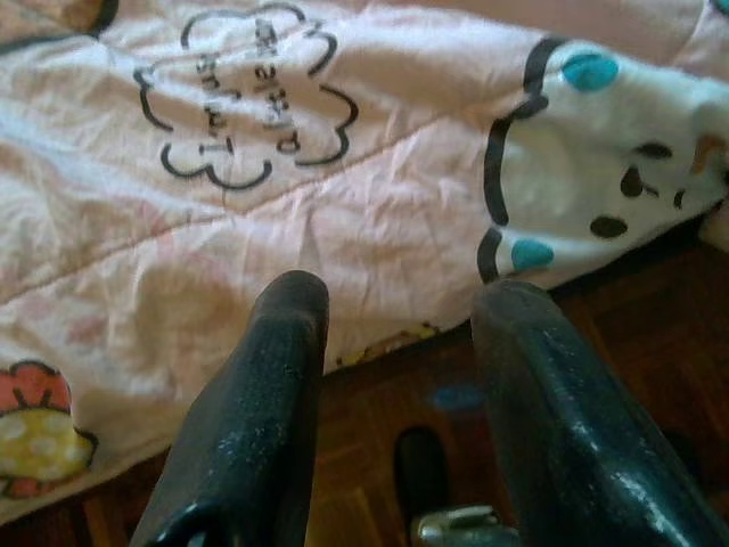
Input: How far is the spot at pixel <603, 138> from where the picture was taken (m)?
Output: 0.30 metres.
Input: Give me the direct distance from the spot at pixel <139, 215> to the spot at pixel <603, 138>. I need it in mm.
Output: 309 millimetres.
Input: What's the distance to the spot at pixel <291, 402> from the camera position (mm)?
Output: 61 millimetres.
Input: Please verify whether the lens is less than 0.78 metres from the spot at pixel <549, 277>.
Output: Yes.
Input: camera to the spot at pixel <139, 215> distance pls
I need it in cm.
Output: 30 centimetres.
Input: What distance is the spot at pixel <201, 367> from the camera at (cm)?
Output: 31 centimetres.
